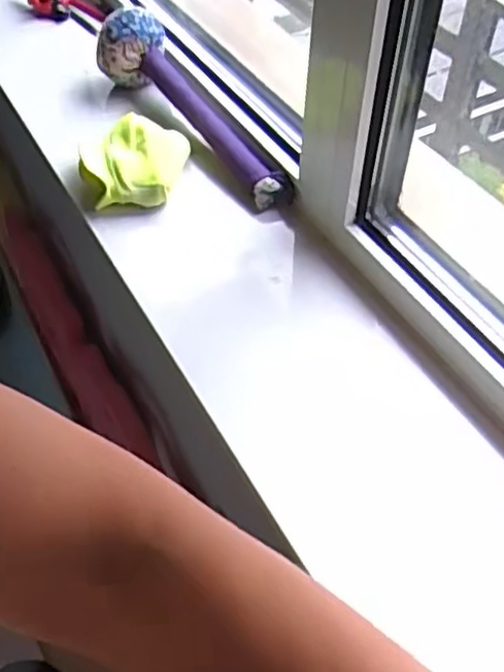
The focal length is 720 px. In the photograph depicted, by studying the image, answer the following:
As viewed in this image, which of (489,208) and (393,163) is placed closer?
(393,163)

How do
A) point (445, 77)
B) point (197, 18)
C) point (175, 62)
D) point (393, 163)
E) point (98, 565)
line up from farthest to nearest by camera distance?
point (445, 77) → point (197, 18) → point (175, 62) → point (393, 163) → point (98, 565)

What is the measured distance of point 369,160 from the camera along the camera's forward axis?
0.595 m

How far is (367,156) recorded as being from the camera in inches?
23.31

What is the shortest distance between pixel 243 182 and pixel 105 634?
50.7cm

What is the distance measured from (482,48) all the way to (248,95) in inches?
34.65

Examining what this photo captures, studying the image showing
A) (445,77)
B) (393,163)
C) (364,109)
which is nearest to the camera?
(364,109)

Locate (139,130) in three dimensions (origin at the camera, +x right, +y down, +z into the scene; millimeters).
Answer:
(-110, -202, 698)

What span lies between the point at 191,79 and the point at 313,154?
19.8 centimetres

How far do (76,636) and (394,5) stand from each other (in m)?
0.439

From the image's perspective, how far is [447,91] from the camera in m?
1.495

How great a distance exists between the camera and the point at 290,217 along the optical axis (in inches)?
27.31

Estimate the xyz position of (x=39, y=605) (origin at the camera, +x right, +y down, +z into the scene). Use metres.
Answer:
(-0.083, 0.106, 0.279)

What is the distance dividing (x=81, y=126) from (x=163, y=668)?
2.283ft

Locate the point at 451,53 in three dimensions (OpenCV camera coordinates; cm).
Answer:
(38.9, -55.3, 142.5)

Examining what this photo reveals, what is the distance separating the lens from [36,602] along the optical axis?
277 mm

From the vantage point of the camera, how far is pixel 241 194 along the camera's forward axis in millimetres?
721

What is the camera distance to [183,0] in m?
0.929

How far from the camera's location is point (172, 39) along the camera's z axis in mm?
832

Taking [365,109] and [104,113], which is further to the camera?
[104,113]

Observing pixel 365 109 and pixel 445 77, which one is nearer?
pixel 365 109

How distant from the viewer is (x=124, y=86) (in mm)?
802

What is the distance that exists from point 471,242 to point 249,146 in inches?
11.98
